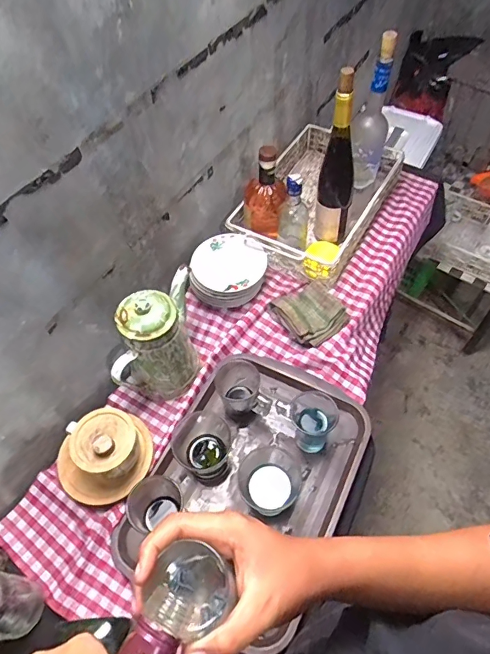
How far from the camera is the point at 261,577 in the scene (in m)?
0.29

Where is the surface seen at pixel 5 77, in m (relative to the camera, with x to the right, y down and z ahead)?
(-0.240, -0.250, 0.439)

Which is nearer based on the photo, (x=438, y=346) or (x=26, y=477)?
(x=26, y=477)

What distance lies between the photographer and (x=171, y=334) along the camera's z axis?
2.322 ft

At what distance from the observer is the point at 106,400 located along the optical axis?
2.717 feet

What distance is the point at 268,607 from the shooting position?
285 millimetres

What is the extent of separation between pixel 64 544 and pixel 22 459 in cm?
15.2

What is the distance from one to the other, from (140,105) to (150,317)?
0.30 metres

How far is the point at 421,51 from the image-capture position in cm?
155.6

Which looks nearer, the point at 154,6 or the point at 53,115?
the point at 53,115

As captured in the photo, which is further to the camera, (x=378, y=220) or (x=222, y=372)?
(x=378, y=220)

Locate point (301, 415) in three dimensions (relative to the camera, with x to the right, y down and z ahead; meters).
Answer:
(0.095, 0.147, 0.730)

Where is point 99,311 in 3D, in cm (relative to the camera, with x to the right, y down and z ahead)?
(-24.3, -2.6, 72.9)

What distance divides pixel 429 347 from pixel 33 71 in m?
1.62

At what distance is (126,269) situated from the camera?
742mm

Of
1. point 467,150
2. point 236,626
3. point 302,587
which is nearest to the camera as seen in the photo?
point 236,626

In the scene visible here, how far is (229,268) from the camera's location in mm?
880

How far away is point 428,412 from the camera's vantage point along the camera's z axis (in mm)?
1560

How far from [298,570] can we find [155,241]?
23.75 inches

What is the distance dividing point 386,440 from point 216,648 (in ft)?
4.45

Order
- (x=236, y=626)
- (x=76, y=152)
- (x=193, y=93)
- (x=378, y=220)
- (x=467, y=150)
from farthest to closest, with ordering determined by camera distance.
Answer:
(x=467, y=150) > (x=378, y=220) > (x=193, y=93) > (x=76, y=152) > (x=236, y=626)

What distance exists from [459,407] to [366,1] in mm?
1299

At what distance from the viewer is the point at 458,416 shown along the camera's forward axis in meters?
1.56
